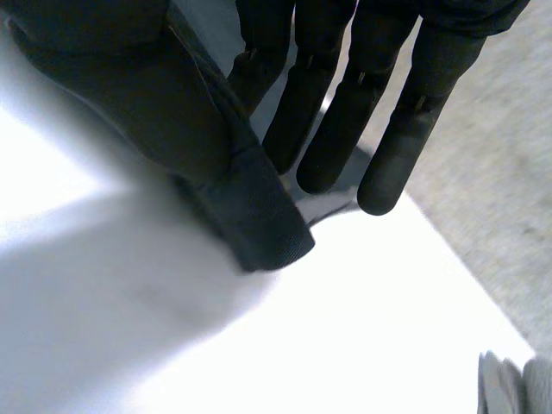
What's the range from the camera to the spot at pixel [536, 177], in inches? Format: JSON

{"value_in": 19.1}

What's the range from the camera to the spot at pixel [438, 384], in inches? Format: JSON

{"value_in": 10.3}

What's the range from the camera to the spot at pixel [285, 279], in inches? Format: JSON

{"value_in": 8.4}

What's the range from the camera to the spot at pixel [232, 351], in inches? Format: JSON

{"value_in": 6.3}

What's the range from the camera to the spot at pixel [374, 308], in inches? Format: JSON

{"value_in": 10.6}

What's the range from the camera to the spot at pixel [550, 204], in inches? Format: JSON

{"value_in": 19.0}

